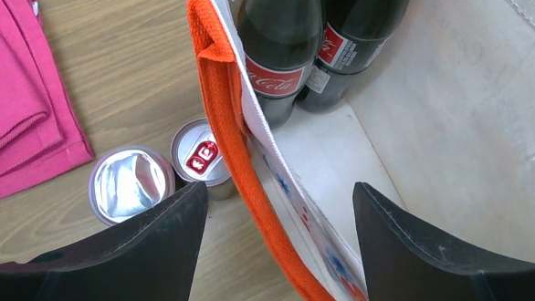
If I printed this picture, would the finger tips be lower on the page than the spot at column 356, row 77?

yes

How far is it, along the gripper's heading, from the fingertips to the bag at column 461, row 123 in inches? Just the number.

4.3

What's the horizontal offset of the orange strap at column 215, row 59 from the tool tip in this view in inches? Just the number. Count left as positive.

1.1

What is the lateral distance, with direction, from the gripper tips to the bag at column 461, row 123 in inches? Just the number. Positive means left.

-5.4

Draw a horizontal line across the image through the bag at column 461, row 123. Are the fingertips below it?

yes

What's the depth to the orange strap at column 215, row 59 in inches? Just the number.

6.1

